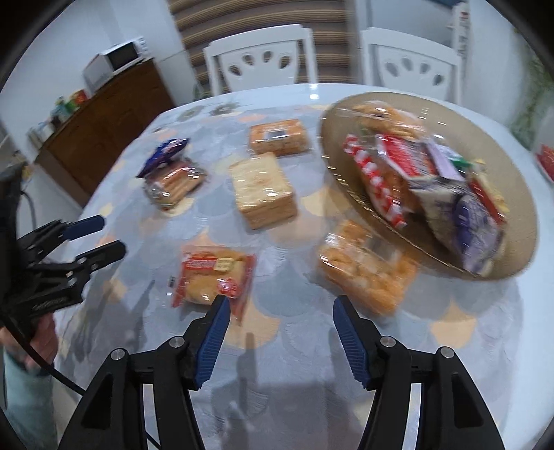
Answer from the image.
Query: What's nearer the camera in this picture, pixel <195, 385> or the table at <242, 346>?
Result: pixel <195, 385>
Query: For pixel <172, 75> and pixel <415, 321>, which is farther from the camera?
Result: pixel <172, 75>
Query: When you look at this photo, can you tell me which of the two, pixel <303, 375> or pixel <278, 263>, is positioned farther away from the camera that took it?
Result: pixel <278, 263>
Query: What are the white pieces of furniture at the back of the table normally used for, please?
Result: Sitting on.
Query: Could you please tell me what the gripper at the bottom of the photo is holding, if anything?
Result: Nothing; it's open and empty.
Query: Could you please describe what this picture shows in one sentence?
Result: A black two-fingered gripper is over a light table with several small packaged items and a large round container of colourful packets, with white chairs behind.
